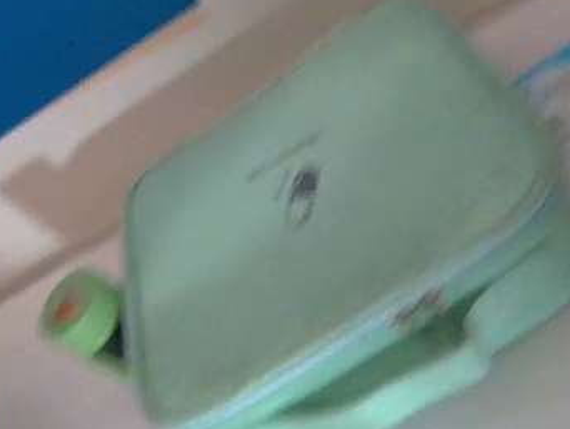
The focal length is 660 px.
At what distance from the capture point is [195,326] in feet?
1.189

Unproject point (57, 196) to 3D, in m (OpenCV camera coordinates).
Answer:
(-0.217, -0.018, 0.632)

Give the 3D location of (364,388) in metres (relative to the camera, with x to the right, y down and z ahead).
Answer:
(0.038, 0.082, 0.316)

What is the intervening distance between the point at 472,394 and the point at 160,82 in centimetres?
35.6

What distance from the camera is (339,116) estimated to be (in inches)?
15.37

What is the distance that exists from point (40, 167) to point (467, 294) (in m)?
0.440

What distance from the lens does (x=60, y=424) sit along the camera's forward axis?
522 millimetres

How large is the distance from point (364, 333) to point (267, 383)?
0.052 m

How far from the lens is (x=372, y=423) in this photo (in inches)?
13.02

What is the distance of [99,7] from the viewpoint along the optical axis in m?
0.501

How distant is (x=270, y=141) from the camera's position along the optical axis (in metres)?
0.414

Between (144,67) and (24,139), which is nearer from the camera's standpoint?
(144,67)

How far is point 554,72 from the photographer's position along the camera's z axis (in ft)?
1.413

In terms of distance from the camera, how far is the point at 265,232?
376 millimetres

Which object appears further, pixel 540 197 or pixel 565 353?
pixel 565 353

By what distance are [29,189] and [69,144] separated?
0.227 feet

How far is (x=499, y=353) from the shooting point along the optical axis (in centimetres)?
34.8

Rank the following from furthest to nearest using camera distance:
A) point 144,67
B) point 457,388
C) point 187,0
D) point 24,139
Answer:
point 24,139, point 144,67, point 187,0, point 457,388

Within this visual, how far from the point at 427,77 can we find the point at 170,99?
0.895ft

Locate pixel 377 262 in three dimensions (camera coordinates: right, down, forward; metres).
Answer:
(0.044, 0.023, 0.314)

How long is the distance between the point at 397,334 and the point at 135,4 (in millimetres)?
338

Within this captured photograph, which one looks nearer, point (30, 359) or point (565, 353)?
point (565, 353)

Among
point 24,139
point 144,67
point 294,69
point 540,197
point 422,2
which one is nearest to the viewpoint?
point 540,197
